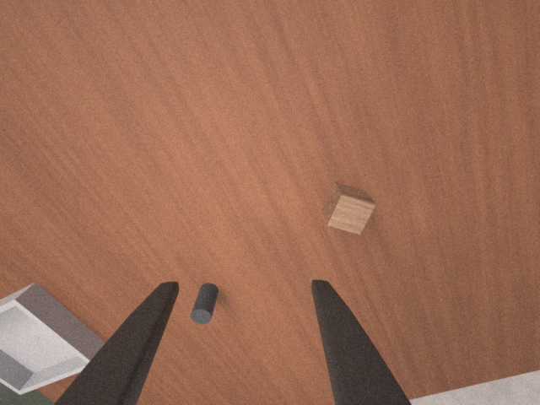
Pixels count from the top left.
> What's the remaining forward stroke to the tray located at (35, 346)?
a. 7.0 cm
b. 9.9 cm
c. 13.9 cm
b
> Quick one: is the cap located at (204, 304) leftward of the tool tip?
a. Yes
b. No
a
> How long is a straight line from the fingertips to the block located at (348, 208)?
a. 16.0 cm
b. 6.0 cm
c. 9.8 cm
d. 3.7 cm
c
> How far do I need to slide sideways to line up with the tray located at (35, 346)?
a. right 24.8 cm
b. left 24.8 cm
b
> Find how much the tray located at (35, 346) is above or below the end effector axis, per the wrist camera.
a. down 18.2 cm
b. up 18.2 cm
a
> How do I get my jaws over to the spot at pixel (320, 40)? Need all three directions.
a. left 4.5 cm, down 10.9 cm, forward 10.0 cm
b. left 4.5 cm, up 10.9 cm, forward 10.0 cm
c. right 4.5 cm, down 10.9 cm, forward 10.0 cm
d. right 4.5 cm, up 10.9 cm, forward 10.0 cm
d
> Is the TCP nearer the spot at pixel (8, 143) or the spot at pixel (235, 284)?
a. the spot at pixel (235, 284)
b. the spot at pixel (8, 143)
a
